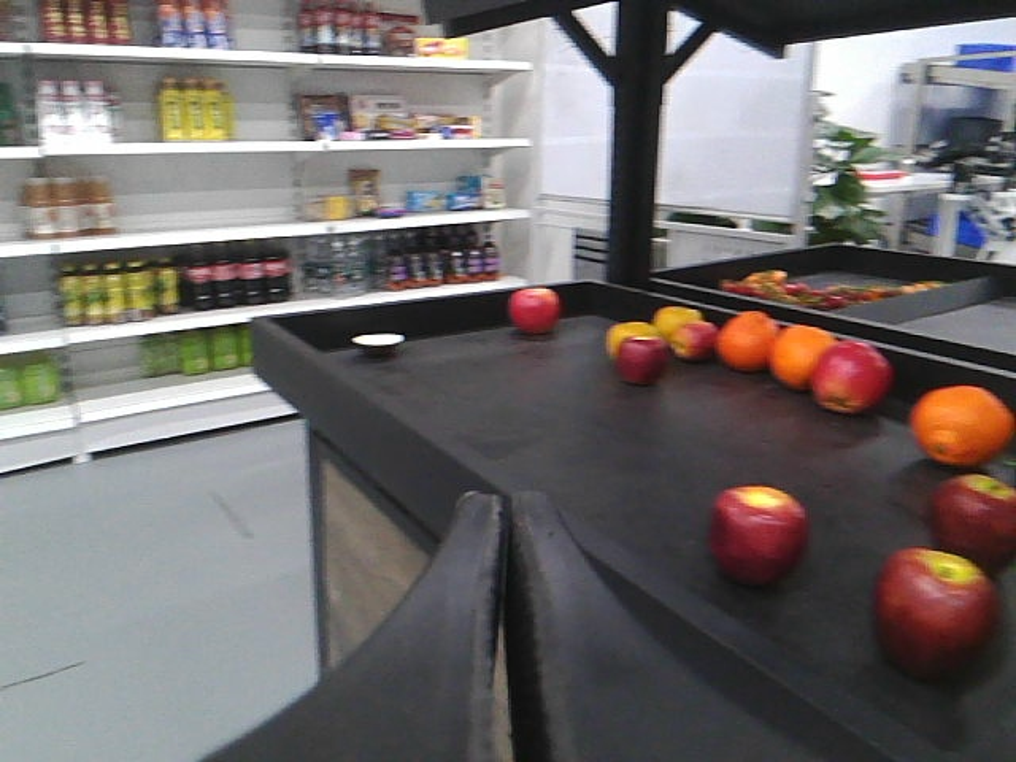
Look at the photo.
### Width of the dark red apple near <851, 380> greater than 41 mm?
Yep.

